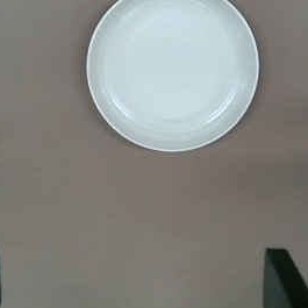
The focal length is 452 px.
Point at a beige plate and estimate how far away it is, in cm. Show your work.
Position in the image: (173, 65)
Edges: (86, 66), (259, 66)
Size in the image = 259 − 86 = 173 px
True size ≈ 20.0 cm
Distance = focal length × true size ÷ size in the image = 452 × 20.0 ÷ 173 = 52.3 cm
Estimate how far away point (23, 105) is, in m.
0.553
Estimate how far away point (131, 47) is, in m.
0.533
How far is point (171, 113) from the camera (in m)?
0.550
